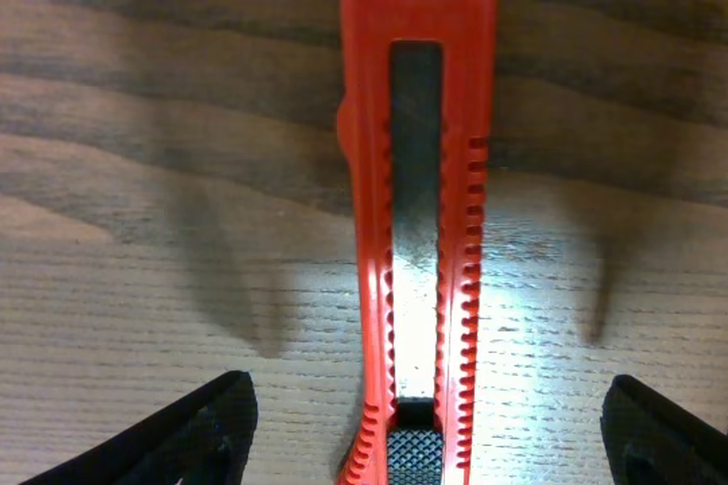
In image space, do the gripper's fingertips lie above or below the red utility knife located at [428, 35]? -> below
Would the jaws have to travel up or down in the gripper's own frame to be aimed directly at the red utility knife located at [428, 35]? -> up
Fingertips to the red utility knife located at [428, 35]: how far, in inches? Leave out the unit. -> 3
